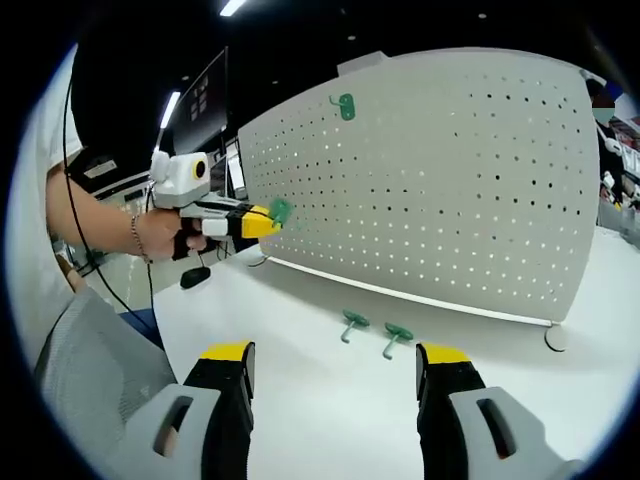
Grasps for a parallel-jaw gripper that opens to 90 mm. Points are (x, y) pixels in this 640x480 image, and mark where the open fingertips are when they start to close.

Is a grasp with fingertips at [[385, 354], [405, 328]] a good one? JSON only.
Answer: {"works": true}

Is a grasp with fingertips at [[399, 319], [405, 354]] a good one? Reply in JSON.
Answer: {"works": true}

